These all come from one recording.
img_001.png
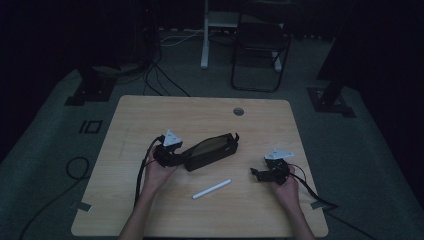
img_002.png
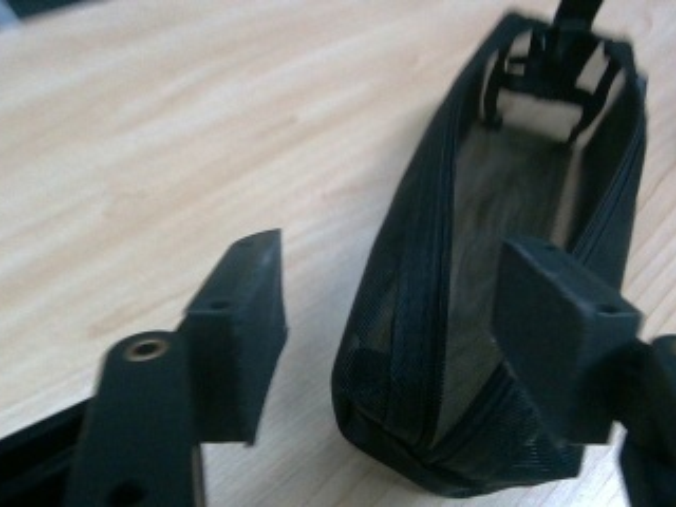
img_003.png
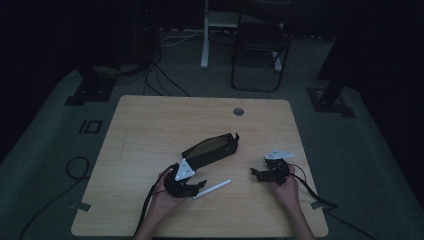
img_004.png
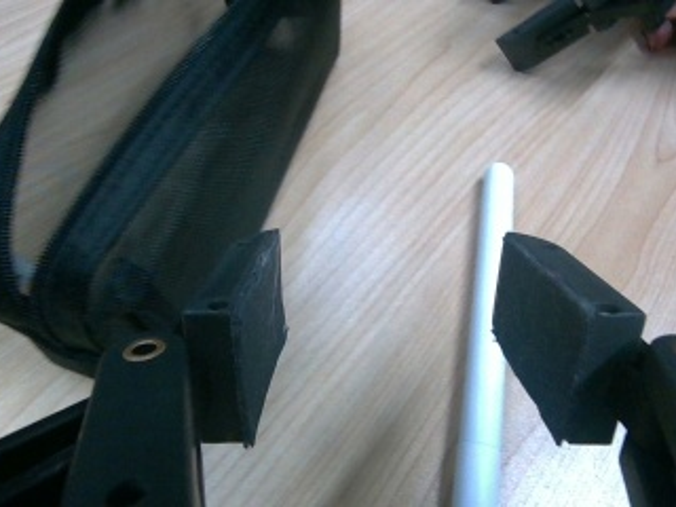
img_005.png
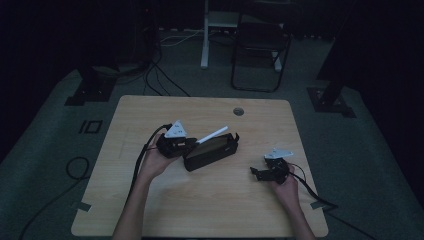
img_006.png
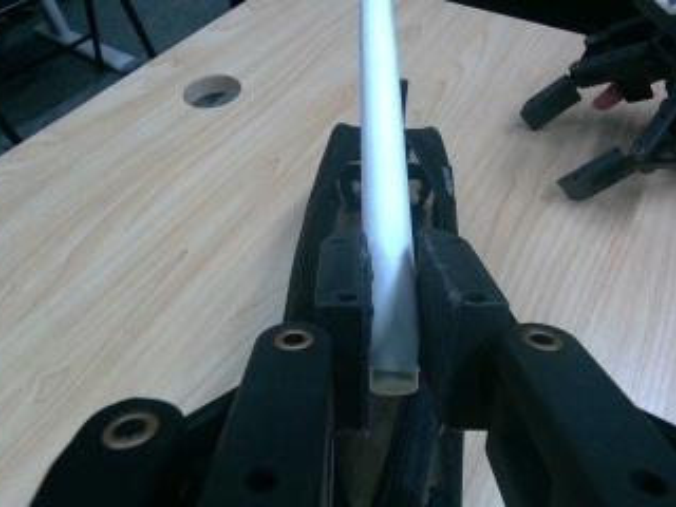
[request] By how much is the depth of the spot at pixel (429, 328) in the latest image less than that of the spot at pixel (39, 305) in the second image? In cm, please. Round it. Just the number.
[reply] 10
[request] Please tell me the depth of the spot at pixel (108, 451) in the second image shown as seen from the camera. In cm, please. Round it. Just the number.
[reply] 5
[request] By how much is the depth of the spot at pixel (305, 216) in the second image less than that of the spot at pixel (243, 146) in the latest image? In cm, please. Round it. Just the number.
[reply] 13
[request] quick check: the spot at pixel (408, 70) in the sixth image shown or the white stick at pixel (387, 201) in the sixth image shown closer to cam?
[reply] white stick at pixel (387, 201) in the sixth image shown
